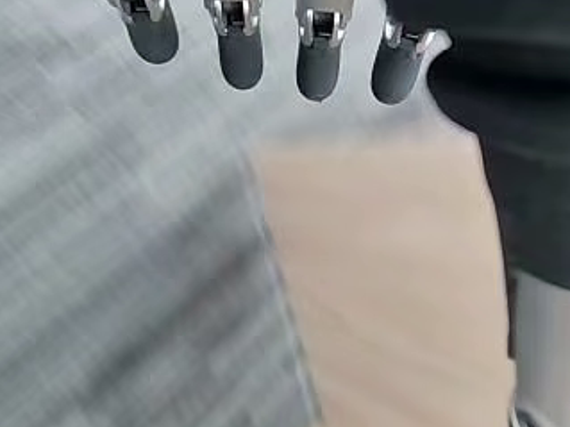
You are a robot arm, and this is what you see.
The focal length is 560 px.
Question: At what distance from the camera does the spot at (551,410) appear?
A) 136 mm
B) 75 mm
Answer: B

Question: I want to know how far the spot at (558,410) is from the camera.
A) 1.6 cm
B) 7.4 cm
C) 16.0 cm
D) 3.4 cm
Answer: B

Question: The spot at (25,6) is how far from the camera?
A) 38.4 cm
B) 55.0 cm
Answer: B

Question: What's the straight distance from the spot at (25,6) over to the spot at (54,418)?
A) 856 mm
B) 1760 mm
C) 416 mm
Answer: C

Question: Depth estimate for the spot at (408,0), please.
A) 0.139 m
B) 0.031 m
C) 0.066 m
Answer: C

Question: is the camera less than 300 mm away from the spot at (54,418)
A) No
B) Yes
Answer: A

